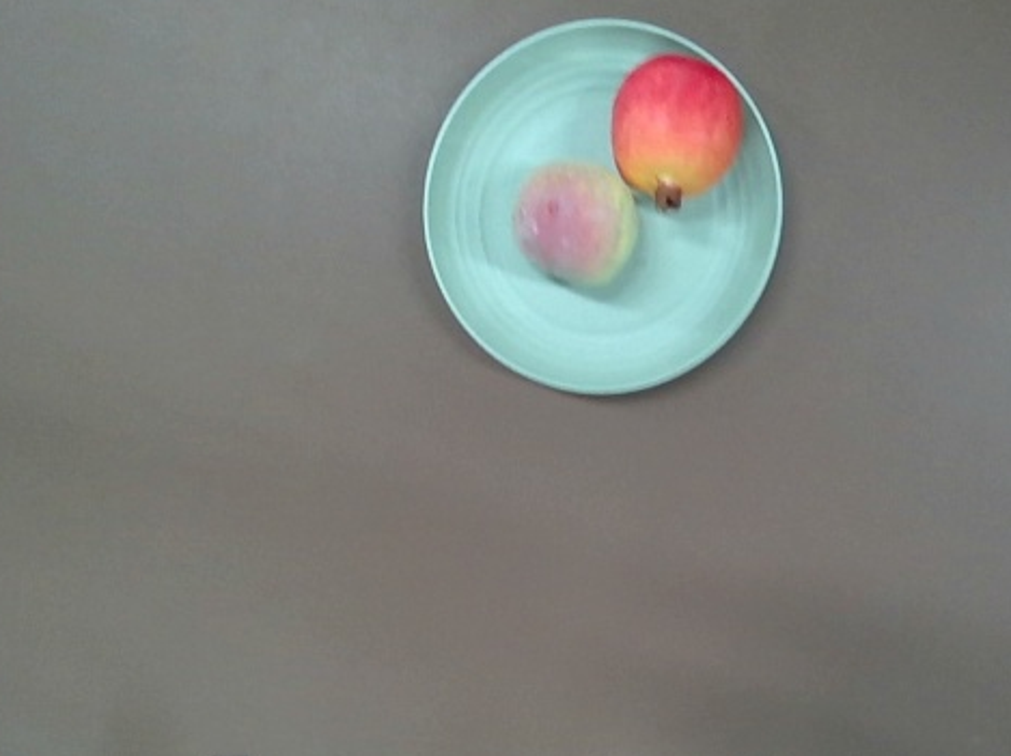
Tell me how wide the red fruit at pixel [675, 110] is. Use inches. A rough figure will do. Probably around 3 in.
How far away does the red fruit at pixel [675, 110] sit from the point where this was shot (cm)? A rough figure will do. About 46 cm from the camera.
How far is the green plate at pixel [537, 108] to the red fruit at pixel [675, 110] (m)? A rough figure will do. ~0.11 m
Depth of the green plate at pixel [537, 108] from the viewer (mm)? I'd say 532 mm.
